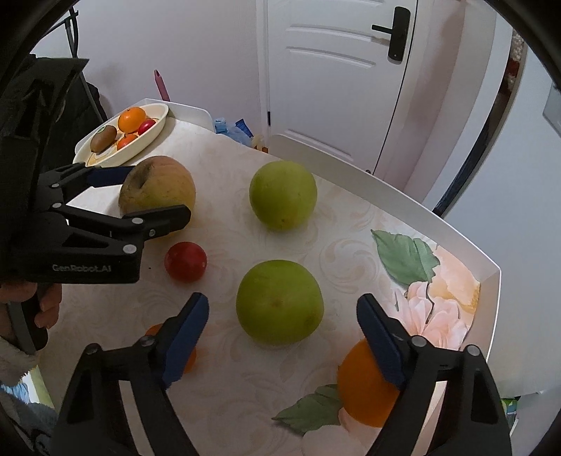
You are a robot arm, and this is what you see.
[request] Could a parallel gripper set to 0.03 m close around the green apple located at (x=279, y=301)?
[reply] no
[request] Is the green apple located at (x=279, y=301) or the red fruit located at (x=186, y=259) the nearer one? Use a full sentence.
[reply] Of the green apple located at (x=279, y=301) and the red fruit located at (x=186, y=259), nearest the camera position is the green apple.
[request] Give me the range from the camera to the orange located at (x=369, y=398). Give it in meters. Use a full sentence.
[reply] In camera coordinates, the orange located at (x=369, y=398) has a depth of 0.077 m.
